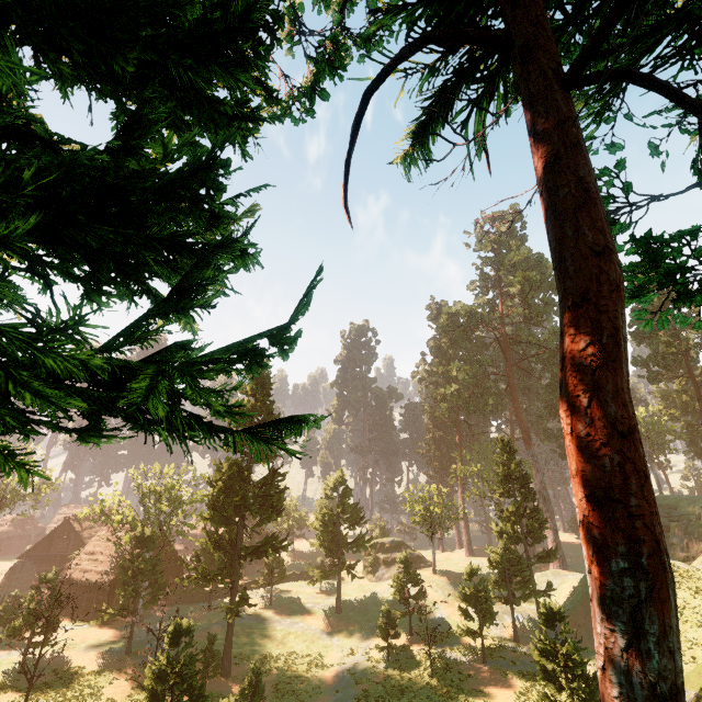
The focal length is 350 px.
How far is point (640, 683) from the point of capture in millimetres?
2449

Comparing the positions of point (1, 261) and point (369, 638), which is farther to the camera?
point (369, 638)

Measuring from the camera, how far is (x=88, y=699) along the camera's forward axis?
2177 centimetres

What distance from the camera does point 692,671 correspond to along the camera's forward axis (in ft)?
37.7

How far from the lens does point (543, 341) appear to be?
48.5 m

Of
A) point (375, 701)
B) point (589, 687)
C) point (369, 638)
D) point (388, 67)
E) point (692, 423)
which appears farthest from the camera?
point (692, 423)

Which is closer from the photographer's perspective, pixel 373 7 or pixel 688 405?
pixel 373 7

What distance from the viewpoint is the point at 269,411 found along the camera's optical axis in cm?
3184

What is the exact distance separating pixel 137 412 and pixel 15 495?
5424cm

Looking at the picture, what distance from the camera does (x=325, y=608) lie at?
123ft

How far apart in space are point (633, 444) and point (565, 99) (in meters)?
3.98

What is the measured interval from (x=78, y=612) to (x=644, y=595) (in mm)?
48739

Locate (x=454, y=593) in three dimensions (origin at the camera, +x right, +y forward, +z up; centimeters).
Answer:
(1105, 3741, -2589)

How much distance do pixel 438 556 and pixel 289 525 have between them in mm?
23925

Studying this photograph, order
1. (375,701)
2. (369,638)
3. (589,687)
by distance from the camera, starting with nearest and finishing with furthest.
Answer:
(589,687) → (375,701) → (369,638)

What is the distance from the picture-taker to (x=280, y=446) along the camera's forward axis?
3223mm

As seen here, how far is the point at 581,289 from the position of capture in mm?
3475

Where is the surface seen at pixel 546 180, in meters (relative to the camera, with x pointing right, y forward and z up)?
(2.25, 4.04, 1.96)

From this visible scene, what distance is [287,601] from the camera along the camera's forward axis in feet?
128

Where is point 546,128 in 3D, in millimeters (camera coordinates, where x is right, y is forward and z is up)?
(2321, 4160, 2633)

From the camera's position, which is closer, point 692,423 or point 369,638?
point 369,638

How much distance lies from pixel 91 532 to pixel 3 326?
208 ft

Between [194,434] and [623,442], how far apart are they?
4182 mm
